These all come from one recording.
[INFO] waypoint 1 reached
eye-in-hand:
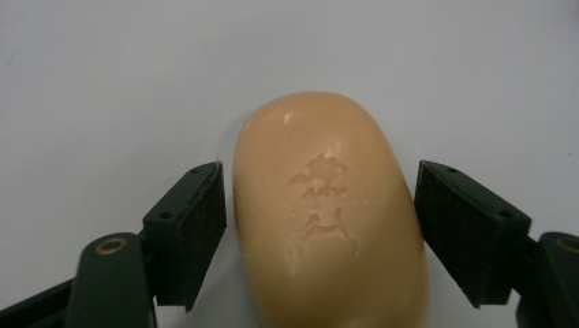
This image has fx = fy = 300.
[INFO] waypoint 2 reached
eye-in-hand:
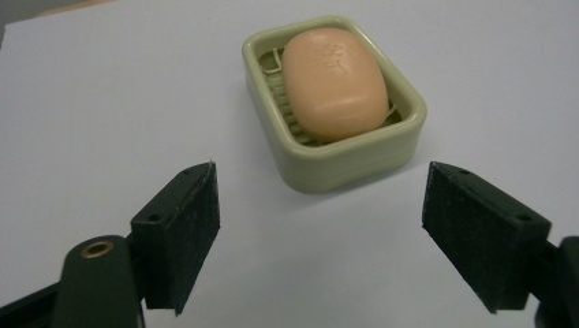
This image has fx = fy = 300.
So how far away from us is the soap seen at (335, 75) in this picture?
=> 166mm.
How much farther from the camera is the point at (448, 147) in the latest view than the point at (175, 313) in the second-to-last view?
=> 89mm.
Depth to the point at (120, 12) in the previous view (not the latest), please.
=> 152mm.
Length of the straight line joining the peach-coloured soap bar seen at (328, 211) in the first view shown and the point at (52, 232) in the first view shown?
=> 108mm.
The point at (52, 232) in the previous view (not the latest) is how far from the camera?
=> 113mm.
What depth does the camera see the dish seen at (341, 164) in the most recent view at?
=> 158mm.
